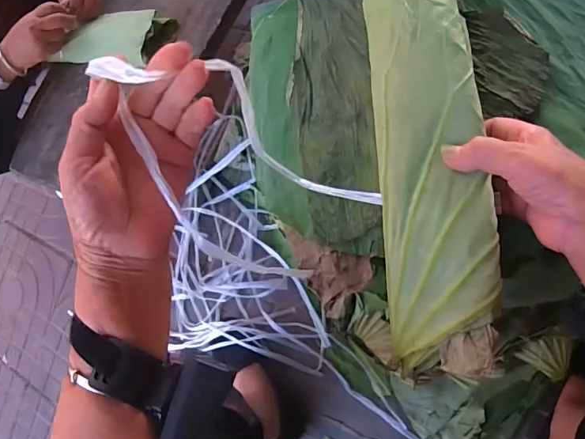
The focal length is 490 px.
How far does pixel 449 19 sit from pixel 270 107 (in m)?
0.213

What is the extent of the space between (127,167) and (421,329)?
23.2cm

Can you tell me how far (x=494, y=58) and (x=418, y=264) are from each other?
21.5cm

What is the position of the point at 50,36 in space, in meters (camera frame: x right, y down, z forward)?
(-0.352, -0.278, 0.620)

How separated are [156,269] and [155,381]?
2.90 inches

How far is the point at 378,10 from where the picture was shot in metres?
0.386

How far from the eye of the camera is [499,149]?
0.309 m

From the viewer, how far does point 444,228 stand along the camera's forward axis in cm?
34.4

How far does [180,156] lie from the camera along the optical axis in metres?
0.307

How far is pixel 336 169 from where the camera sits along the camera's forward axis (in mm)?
447

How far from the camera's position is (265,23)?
0.511 metres

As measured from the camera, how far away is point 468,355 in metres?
0.318

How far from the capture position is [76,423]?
26.7 centimetres

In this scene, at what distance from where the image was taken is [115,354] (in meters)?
0.279

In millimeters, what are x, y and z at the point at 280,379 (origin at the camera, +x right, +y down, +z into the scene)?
(-19, 274, 805)

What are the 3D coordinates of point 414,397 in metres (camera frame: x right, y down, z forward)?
(0.202, 0.287, 0.739)
